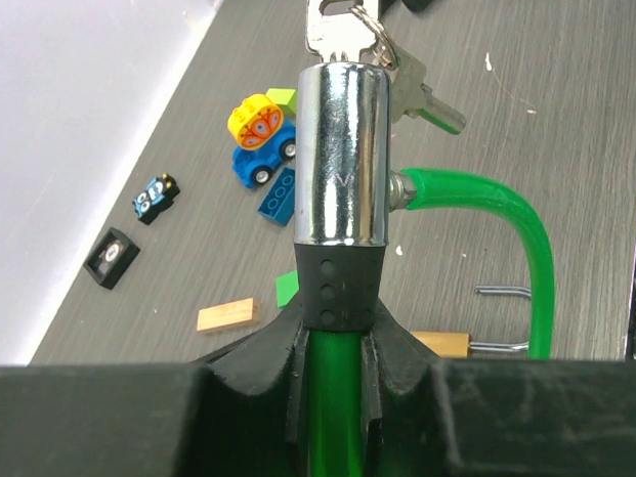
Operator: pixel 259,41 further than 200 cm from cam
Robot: no
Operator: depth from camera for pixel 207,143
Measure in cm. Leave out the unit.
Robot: 66.4
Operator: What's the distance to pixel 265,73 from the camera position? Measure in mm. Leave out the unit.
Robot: 672
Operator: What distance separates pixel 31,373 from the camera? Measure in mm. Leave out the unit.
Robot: 35
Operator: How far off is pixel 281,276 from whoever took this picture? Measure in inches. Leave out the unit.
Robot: 17.2
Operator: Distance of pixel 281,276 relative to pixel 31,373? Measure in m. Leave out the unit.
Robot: 0.403
